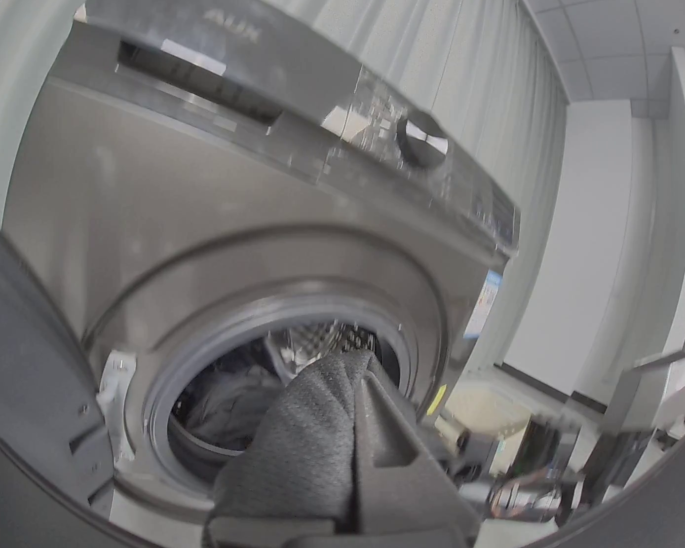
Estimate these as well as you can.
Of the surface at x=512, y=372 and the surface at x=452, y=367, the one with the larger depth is the surface at x=512, y=372.
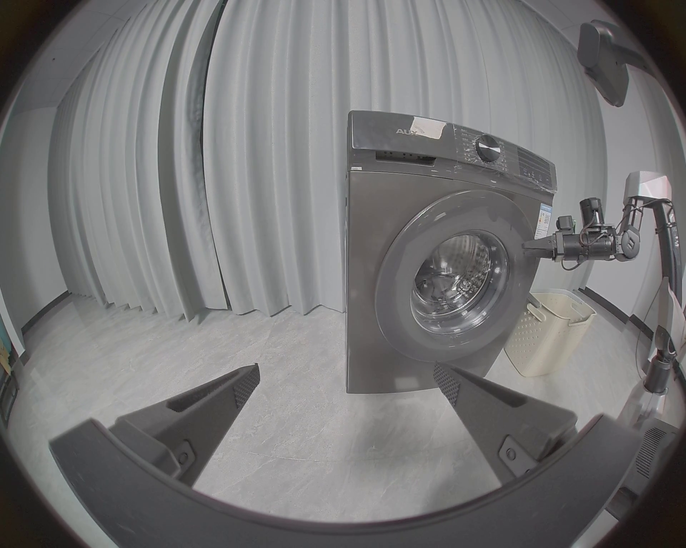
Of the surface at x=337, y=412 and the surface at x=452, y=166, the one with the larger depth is the surface at x=337, y=412.
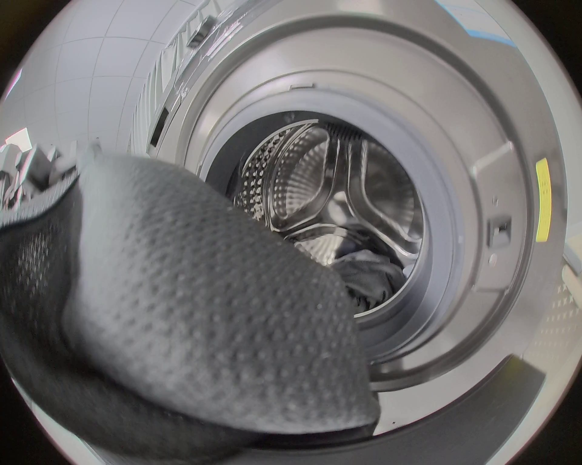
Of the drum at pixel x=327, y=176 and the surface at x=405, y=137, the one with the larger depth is the drum at pixel x=327, y=176.
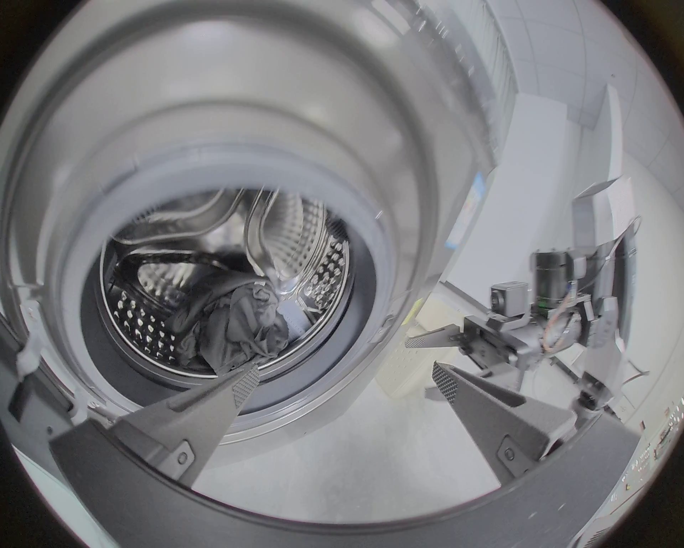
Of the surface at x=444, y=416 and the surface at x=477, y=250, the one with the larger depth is the surface at x=477, y=250.
